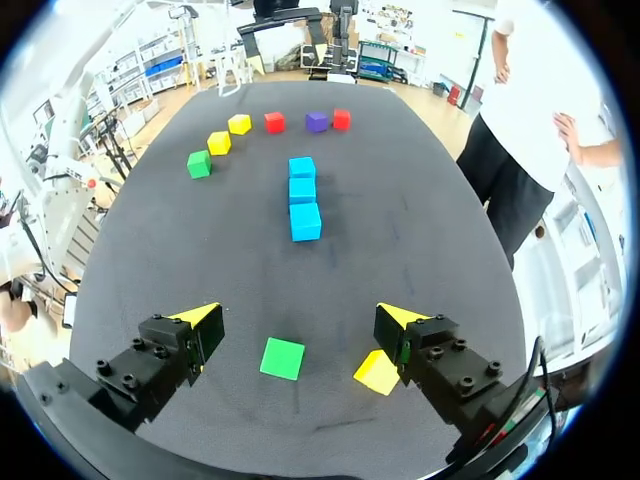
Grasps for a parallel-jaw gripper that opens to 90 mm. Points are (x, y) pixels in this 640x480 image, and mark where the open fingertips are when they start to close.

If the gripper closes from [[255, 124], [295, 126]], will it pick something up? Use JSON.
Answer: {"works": true}

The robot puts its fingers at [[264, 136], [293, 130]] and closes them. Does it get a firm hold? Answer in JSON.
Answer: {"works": false, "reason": "misses"}

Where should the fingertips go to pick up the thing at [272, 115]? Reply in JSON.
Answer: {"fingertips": [[261, 128], [288, 123]]}

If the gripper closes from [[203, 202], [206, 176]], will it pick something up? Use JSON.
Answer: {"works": false, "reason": "misses"}

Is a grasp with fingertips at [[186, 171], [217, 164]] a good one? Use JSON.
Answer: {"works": true}

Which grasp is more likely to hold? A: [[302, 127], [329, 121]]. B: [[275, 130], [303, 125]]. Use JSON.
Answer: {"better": "A", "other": "misses"}

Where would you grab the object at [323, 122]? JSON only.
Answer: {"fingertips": [[300, 124], [332, 126]]}

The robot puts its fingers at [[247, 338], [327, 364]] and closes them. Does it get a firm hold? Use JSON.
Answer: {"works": true}

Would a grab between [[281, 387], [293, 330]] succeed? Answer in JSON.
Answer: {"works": true}

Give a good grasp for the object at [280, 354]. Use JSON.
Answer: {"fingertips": [[256, 351], [313, 364]]}

